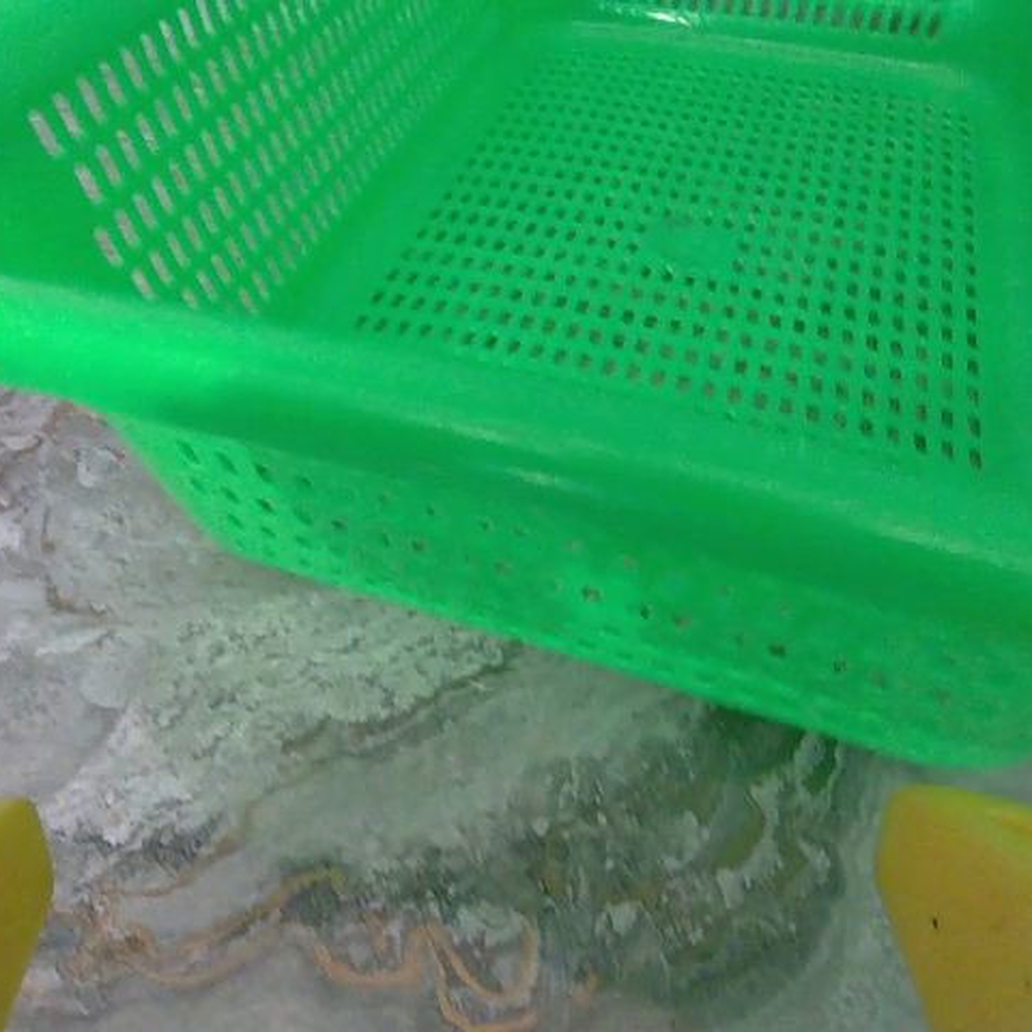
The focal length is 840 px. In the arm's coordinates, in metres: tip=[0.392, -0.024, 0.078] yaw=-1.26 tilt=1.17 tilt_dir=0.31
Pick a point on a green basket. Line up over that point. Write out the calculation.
Green basket: pixel (624, 495)
Where the gripper would land: (470, 975)
Offset right in the picture ~ 0.017 m
Offset up in the picture ~ 0.022 m
Picture right, in the arm's axes = (cos(yaw), sin(yaw)) = (cos(-1.26), sin(-1.26)) = (0.306, -0.952)
Picture up, in the arm's axes = (-sin(yaw), cos(yaw)) = (0.952, 0.306)
Move = offset right * picture right + offset up * picture up = 0.017 * (0.306, -0.952) + 0.022 * (0.952, 0.306) = (0.026, -0.009) m
New position = tip + move = (0.392, -0.024) + (0.026, -0.009) = (0.418, -0.033) m
Distance to move = sqrt(0.026**2 + (-0.009)**2) = 0.028 m
Lined up to begin with (within 0.02 m)? 0.028 >= 0.02, so no
